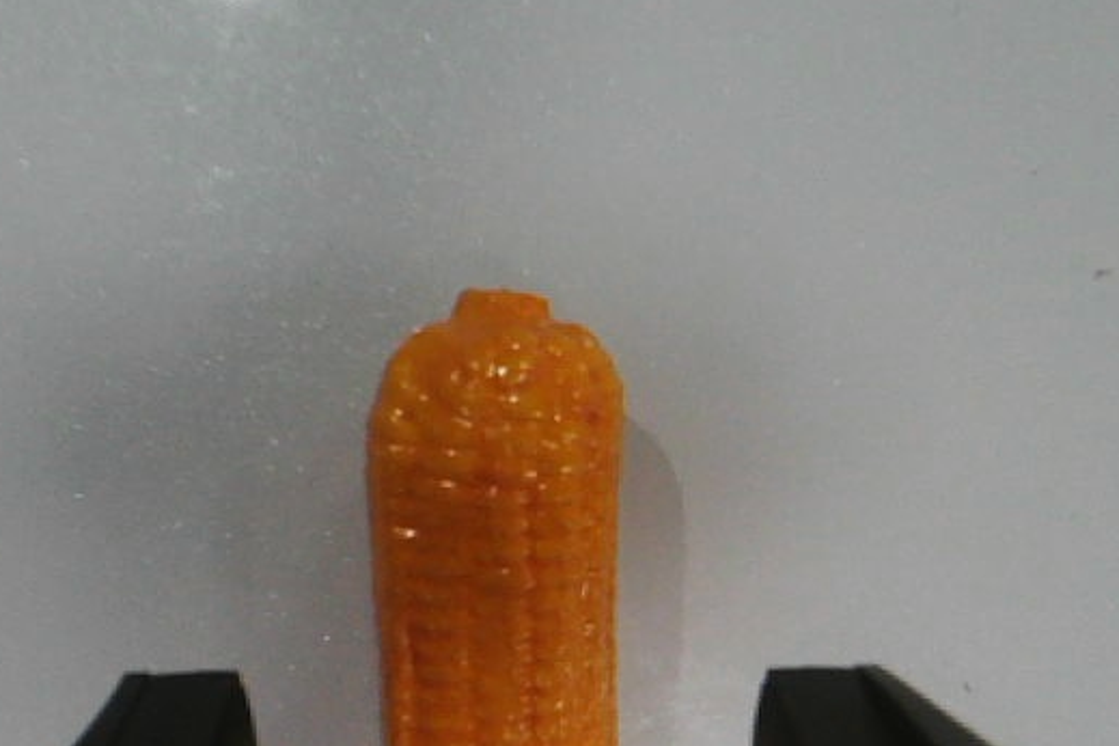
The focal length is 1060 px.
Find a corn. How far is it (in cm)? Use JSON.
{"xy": [496, 421], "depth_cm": 16.6}
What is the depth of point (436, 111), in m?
0.21
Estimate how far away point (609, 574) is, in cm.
17.4
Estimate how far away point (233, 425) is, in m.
0.21
